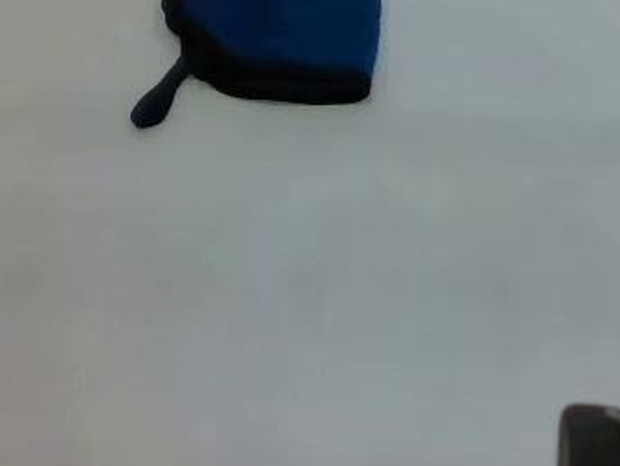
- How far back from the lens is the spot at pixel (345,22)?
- approx. 54.5 cm
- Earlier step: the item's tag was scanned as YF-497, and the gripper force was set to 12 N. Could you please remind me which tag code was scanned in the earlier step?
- YF-497
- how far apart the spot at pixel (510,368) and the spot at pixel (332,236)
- approx. 10.1 cm
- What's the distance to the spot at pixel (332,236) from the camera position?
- approx. 50.9 cm
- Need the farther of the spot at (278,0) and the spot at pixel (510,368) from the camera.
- the spot at (278,0)
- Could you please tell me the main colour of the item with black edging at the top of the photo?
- Dark blue
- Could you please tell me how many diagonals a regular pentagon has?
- A regular pentagon has five diagonals.
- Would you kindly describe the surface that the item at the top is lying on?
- A plain, pale grey surface
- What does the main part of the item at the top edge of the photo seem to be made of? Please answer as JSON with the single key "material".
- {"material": "fabric"}
